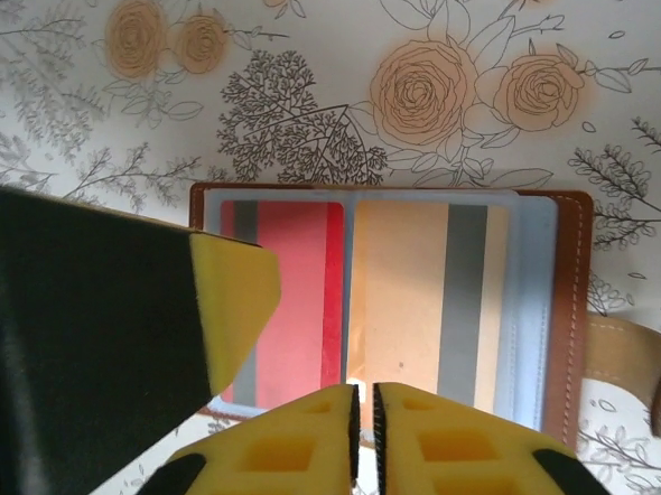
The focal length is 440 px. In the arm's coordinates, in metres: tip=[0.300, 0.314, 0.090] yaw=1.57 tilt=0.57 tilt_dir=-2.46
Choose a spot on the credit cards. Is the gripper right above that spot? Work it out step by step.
Credit cards: pixel (409, 292)
Spot straight below the gripper: (433, 335)
Gap right in the picture ≈ -0.009 m
Gap up in the picture ≈ 0.015 m
Picture right, in the arm's axes = (cos(yaw), sin(yaw)) = (cos(1.57), sin(1.57)) = (0.001, 1.000)
Picture up, in the arm's axes = (-sin(yaw), cos(yaw)) = (-1.000, 0.001)
Move = gap right × picture right + gap up × picture up = -0.009 × (0.001, 1.000) + 0.015 × (-1.000, 0.001) = (-0.015, -0.009) m
Goal = tip + move = (0.300, 0.314) + (-0.015, -0.009) = (0.285, 0.305) m
Distance to move = √((-0.015)² + (-0.009)²) = 0.017 m
Lined up (within 0.02 m)? 0.017 < 0.02, so yes
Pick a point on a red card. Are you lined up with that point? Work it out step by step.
Red card: pixel (294, 292)
Spot straight below the gripper: (433, 335)
Gap right in the picture ≈ -0.055 m
Gap up in the picture ≈ 0.014 m
Picture right, in the arm's axes = (cos(yaw), sin(yaw)) = (cos(1.57), sin(1.57)) = (0.001, 1.000)
Picture up, in the arm's axes = (-sin(yaw), cos(yaw)) = (-1.000, 0.001)
Move = gap right × picture right + gap up × picture up = -0.055 × (0.001, 1.000) + 0.014 × (-1.000, 0.001) = (-0.014, -0.055) m
Goal = tip + move = (0.300, 0.314) + (-0.014, -0.055) = (0.286, 0.259) m
Distance to move = √((-0.014)² + (-0.055)²) = 0.057 m
Lined up (within 0.02 m)? 0.057 ≥ 0.02, so no
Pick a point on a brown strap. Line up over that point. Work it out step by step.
Brown strap: pixel (627, 360)
Spot straight below the gripper: (433, 335)
Gap right in the picture ≈ 0.061 m
Gap up in the picture ≈ -0.006 m
Picture right, in the arm's axes = (cos(yaw), sin(yaw)) = (cos(1.57), sin(1.57)) = (0.001, 1.000)
Picture up, in the arm's axes = (-sin(yaw), cos(yaw)) = (-1.000, 0.001)
Move = gap right × picture right + gap up × picture up = 0.061 × (0.001, 1.000) + (-0.006) × (-1.000, 0.001) = (0.006, 0.061) m
Goal = tip + move = (0.300, 0.314) + (0.006, 0.061) = (0.306, 0.375) m
Distance to move = √(0.006² + 0.061²) = 0.061 m
Lined up before moving (within 0.02 m)? 0.061 ≥ 0.02, so no
